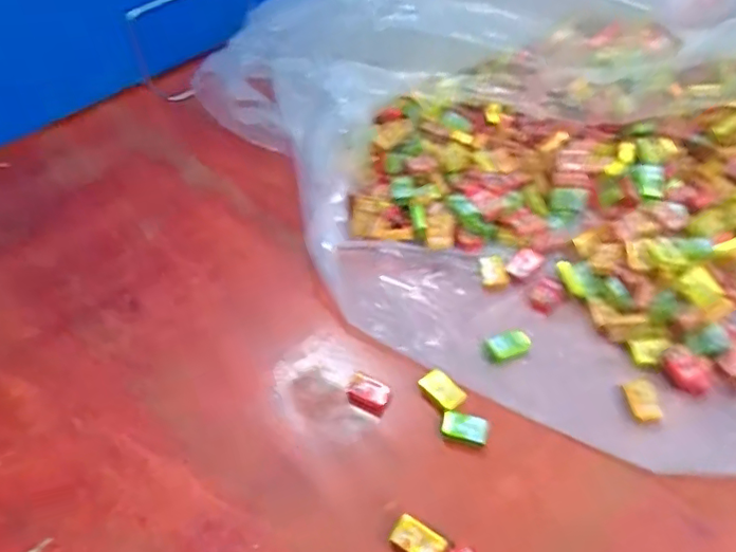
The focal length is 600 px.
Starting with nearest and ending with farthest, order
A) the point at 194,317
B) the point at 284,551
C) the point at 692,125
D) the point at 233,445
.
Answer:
the point at 284,551, the point at 233,445, the point at 194,317, the point at 692,125

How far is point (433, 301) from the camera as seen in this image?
1.437 feet

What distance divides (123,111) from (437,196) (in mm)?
344

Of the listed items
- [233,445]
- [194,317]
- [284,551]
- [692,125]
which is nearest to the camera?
[284,551]

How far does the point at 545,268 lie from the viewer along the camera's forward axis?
43.8 centimetres

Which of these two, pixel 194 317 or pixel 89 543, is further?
pixel 194 317

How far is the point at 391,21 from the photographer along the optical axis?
0.440 metres

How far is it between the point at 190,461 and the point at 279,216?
20.5 cm

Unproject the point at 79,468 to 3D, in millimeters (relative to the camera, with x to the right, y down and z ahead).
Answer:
(-170, 114, 351)

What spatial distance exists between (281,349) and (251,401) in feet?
0.135

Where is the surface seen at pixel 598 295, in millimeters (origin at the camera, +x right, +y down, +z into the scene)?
(164, 14, 424)

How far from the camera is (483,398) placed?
380mm

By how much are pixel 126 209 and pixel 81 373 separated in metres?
0.167

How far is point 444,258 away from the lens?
45.2cm

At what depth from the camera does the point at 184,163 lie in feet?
1.772

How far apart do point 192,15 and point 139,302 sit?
1.250 feet

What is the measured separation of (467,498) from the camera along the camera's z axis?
1.112 ft

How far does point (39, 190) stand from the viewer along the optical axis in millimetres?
522

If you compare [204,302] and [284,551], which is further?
[204,302]

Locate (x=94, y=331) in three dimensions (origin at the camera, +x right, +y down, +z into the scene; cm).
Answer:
(-19.2, 3.9, 41.8)

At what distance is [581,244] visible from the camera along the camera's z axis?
0.444 meters

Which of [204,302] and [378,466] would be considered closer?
[378,466]

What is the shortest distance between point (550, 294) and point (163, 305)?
0.921 ft
